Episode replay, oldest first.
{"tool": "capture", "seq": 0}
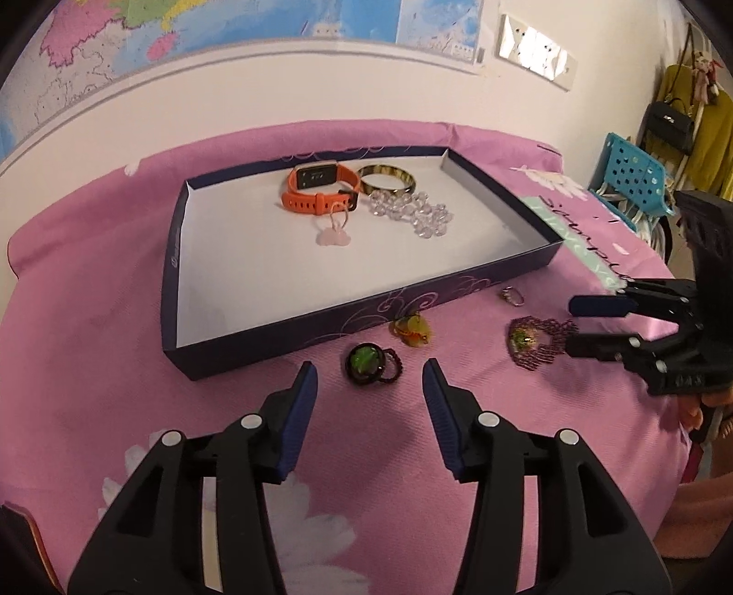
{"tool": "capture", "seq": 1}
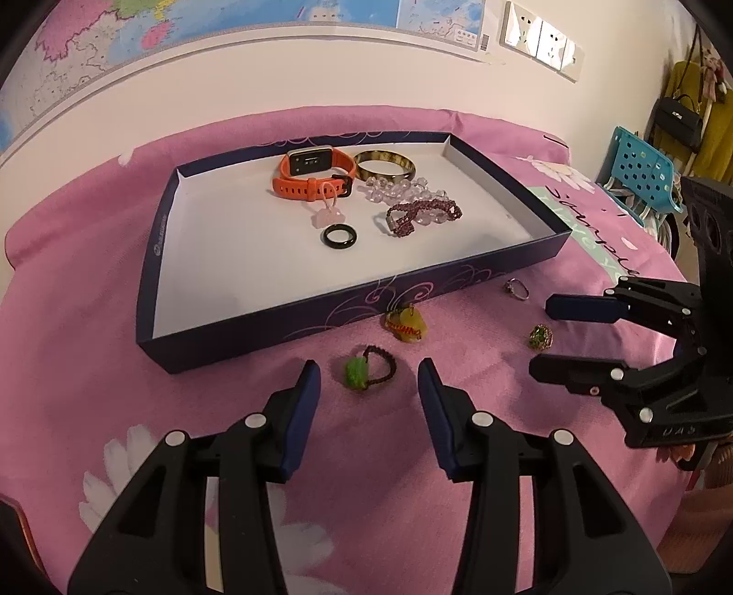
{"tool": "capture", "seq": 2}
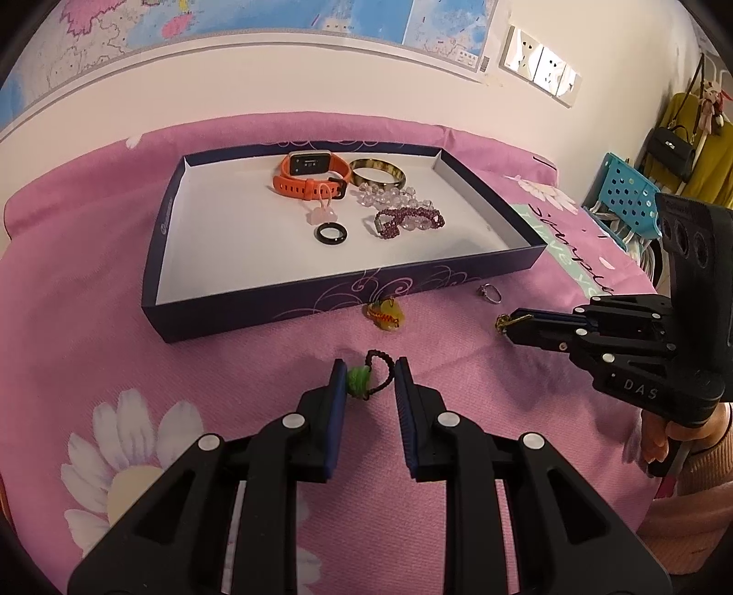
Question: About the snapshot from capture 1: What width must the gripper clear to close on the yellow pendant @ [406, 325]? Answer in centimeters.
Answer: 1.9cm

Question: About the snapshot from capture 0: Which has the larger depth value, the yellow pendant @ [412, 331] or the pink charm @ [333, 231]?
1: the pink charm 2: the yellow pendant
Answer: 1: the pink charm

